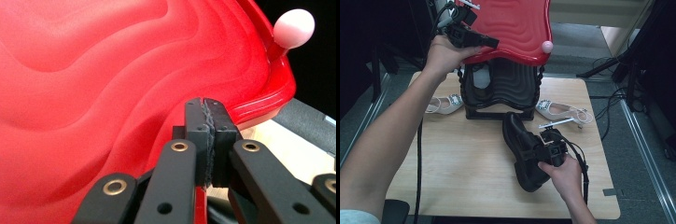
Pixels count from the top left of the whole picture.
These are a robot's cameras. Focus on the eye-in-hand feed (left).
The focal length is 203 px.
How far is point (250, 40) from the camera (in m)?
0.188
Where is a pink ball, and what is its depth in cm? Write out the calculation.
Pixel: (293, 27)
Opposite edges: (281, 16), (306, 41)
Size in the image = sqrt((306 - 281)^2 + (41 - 16)^2) = 35 px
Real size: about 3.0 cm
Depth = focal length * real size / size in the image = 203 * 3.0 / 35 = 17.4 cm
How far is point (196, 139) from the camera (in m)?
0.079
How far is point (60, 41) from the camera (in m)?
0.102
